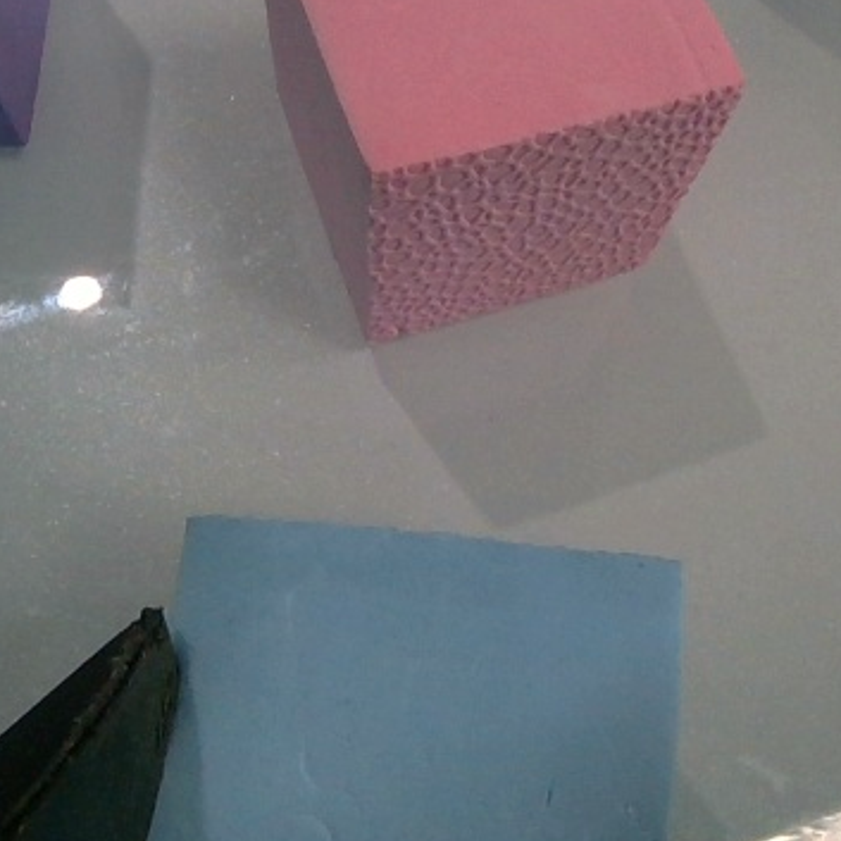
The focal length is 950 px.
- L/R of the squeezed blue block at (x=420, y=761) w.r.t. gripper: Left.
